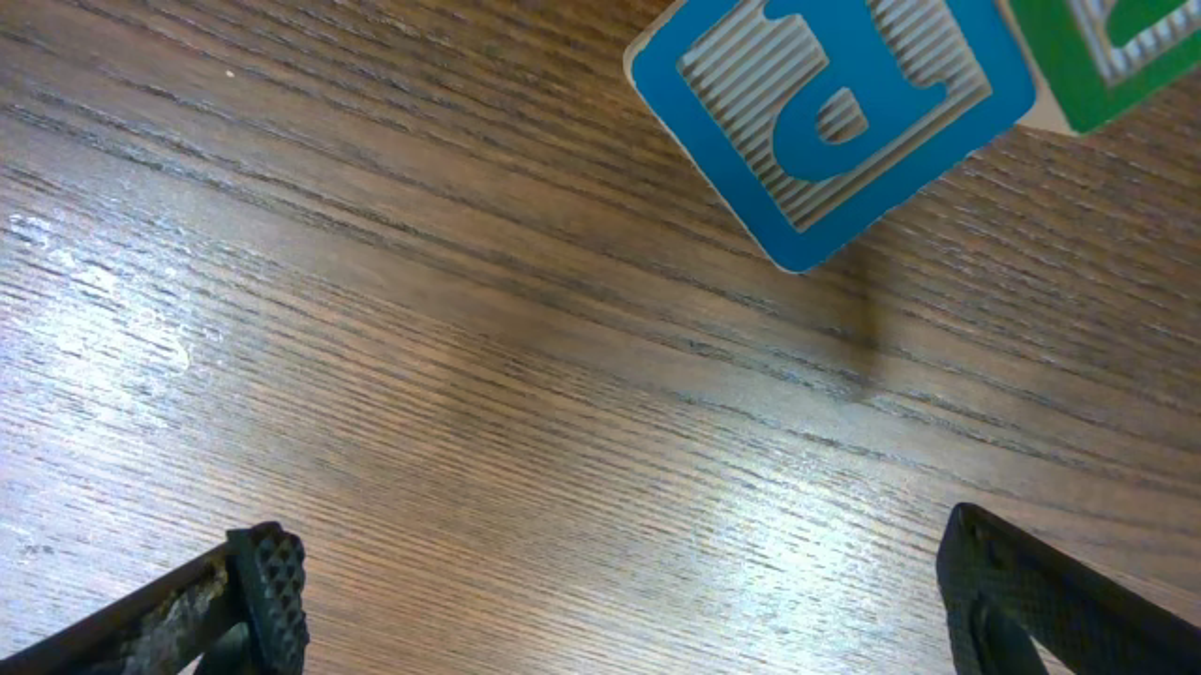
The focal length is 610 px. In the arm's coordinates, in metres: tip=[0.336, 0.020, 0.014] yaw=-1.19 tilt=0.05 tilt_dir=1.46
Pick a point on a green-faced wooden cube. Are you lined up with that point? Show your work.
Green-faced wooden cube: at (1115, 47)
Going straight down, the gripper lands at: (603, 461)
Gap right in the picture: about 0.048 m
Gap up in the picture: about 0.072 m
Picture right, in the arm's axes = (cos(yaw), sin(yaw)) = (cos(-1.19), sin(-1.19)) = (0.372, -0.928)
Picture up, in the arm's axes = (-sin(yaw), cos(yaw)) = (0.928, 0.372)
Move = gap right * picture right + gap up * picture up = 0.048 * (0.372, -0.928) + 0.072 * (0.928, 0.372) = (0.085, -0.018) m
Target = tip + move = (0.336, 0.020) + (0.085, -0.018) = (0.421, 0.002) m
Distance to move = sqrt(0.085^2 + (-0.018)^2) = 0.087 m
Lined up (within 0.02 m)? 0.087 >= 0.02, so no
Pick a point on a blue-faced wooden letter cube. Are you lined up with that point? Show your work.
Blue-faced wooden letter cube: at (822, 100)
Going straight down, the gripper lands at: (603, 461)
Gap right in the picture: about 0.023 m
Gap up in the picture: about 0.067 m
Picture right, in the arm's axes = (cos(yaw), sin(yaw)) = (cos(-1.19), sin(-1.19)) = (0.372, -0.928)
Picture up, in the arm's axes = (-sin(yaw), cos(yaw)) = (0.928, 0.372)
Move = gap right * picture right + gap up * picture up = 0.023 * (0.372, -0.928) + 0.067 * (0.928, 0.372) = (0.071, 0.004) m
Target = tip + move = (0.336, 0.020) + (0.071, 0.004) = (0.407, 0.024) m
Distance to move = sqrt(0.071^2 + 0.004^2) = 0.071 m
Lined up (within 0.02 m)? 0.071 >= 0.02, so no
